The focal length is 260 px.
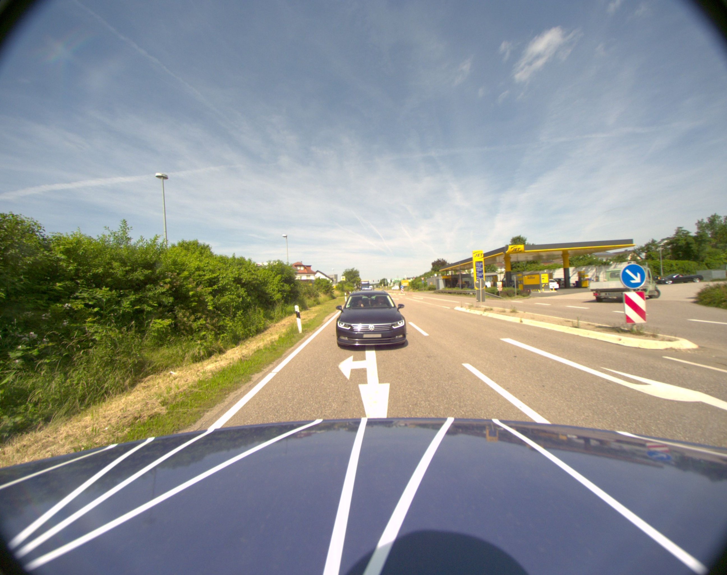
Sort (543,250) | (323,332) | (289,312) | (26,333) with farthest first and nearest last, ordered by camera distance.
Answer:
(543,250)
(289,312)
(323,332)
(26,333)

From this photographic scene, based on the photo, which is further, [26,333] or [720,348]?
[720,348]

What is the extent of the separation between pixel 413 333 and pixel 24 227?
10.6 meters

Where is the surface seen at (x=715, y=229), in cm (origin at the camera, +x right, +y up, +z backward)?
(6586, 1134, -4789)

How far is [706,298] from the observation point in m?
13.0

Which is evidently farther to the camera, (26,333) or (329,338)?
(329,338)

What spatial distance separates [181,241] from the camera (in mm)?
12711

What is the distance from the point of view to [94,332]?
5.54 m

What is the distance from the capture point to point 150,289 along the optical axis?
777cm

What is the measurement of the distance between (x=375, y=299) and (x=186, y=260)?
805 cm

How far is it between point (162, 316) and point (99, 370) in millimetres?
3395

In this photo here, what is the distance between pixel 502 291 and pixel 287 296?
20.7 meters

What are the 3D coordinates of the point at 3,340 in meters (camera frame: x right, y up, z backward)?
(-6.14, -0.85, -4.34)

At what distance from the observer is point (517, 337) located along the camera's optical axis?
304 inches

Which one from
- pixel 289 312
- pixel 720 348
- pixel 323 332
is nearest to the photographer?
pixel 720 348

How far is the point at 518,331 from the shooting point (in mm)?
8557

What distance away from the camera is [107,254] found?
7.12 meters

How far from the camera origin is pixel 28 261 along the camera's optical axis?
5.41 metres

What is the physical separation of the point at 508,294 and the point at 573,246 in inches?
567

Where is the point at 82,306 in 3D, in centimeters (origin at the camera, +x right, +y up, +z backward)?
(-630, -36, -568)

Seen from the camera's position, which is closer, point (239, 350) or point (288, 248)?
point (239, 350)

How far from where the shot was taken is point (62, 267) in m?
5.90

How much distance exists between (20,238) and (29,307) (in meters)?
2.31
